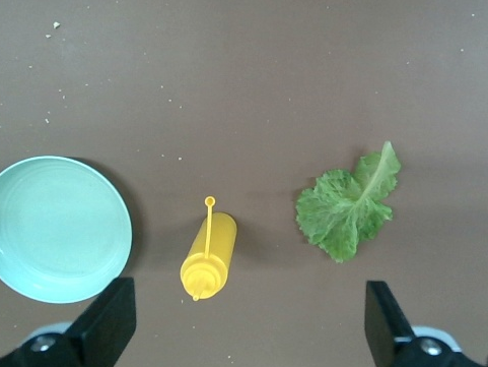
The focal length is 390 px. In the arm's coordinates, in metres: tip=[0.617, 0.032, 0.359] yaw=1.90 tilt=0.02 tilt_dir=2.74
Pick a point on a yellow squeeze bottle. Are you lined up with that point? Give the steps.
Yellow squeeze bottle: at (206, 266)
Spot straight below the gripper: (265, 162)
Offset right in the image ≈ -0.058 m
Offset up in the image ≈ -0.082 m
Image right, in the arm's axes = (cos(yaw), sin(yaw)) = (cos(1.90), sin(1.90)) = (-0.323, 0.946)
Image up, in the arm's axes = (-sin(yaw), cos(yaw)) = (-0.946, -0.323)
Move = offset right · image right + offset up · image up = -0.058 · (-0.323, 0.946) + (-0.082) · (-0.946, -0.323) = (0.096, -0.028) m
Target = tip + move = (0.617, 0.032) + (0.096, -0.028) = (0.713, 0.004) m
Distance to move = √(0.096² + (-0.028)²) = 0.100 m
Lined up (within 0.02 m)? 0.100 ≥ 0.02, so no
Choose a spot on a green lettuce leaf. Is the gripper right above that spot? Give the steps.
Green lettuce leaf: at (343, 212)
Spot straight below the gripper: (265, 162)
Offset right in the image ≈ 0.102 m
Offset up in the image ≈ -0.067 m
Image right, in the arm's axes = (cos(yaw), sin(yaw)) = (cos(1.90), sin(1.90)) = (-0.323, 0.946)
Image up, in the arm's axes = (-sin(yaw), cos(yaw)) = (-0.946, -0.323)
Move = offset right · image right + offset up · image up = 0.102 · (-0.323, 0.946) + (-0.067) · (-0.946, -0.323) = (0.030, 0.118) m
Target = tip + move = (0.617, 0.032) + (0.030, 0.118) = (0.647, 0.150) m
Distance to move = √(0.030² + 0.118²) = 0.122 m
Lined up (within 0.02 m)? 0.122 ≥ 0.02, so no
